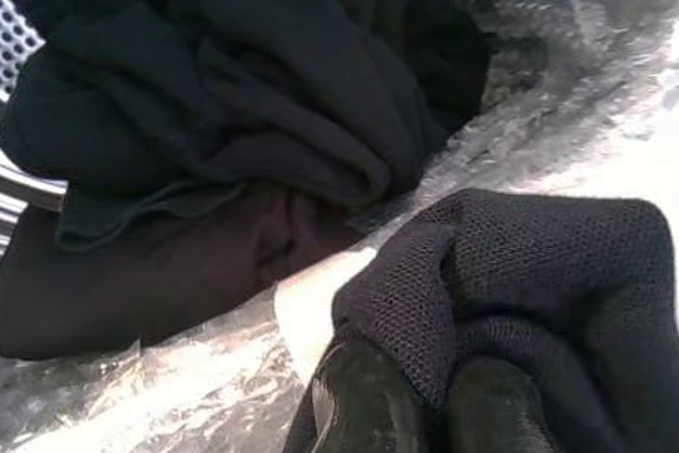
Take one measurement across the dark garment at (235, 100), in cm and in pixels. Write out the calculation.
Real size ≈ 21.2 cm
Endpoints: (11, 100), (480, 100)
Apparent size = 480 - 11 = 469 px
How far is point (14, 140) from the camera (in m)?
0.22
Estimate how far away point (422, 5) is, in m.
0.30
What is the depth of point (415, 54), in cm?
30.5
